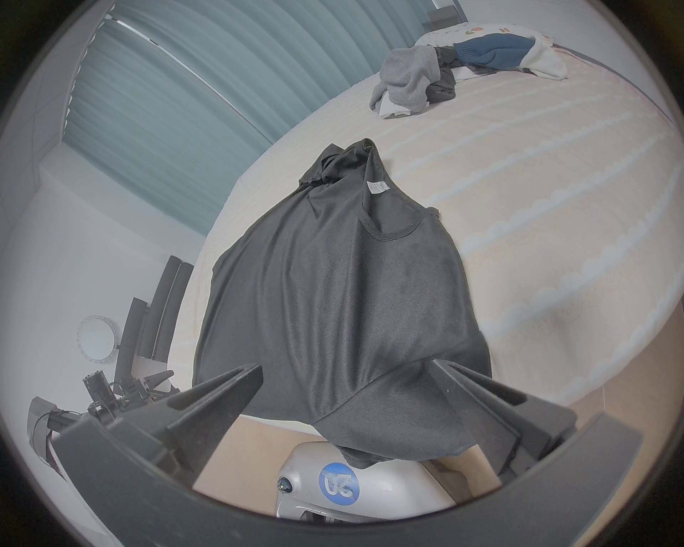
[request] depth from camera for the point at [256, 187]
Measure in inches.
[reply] Approx. 27.1 inches
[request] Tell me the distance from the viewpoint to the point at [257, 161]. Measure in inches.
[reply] Approx. 43.5 inches
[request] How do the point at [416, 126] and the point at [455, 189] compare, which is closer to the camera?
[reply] The point at [455, 189]
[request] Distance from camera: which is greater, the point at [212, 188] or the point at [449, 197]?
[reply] The point at [212, 188]
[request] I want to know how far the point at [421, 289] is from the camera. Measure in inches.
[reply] Approx. 6.2 inches
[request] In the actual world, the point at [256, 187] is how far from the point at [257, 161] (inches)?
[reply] Approx. 25.2 inches
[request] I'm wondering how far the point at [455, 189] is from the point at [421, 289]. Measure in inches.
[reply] Approx. 5.0 inches
